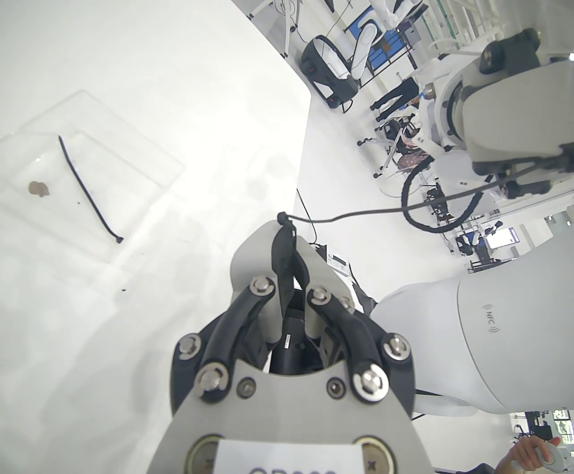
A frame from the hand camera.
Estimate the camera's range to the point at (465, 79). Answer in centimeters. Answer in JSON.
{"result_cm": 12.9}
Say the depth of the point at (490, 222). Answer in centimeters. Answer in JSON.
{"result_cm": 440.5}
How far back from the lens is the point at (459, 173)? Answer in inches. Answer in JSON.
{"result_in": 8.5}
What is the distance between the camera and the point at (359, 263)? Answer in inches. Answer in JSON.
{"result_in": 71.0}
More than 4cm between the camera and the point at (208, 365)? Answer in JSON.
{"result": true}
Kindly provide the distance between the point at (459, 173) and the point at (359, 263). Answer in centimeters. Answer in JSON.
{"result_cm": 166.1}
